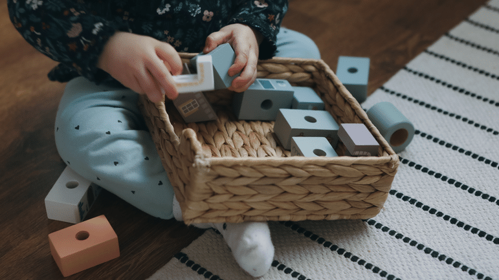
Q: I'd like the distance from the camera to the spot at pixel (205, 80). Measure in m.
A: 0.798
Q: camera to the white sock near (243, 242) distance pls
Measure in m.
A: 0.782
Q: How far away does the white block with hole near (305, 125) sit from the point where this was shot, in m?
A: 0.847
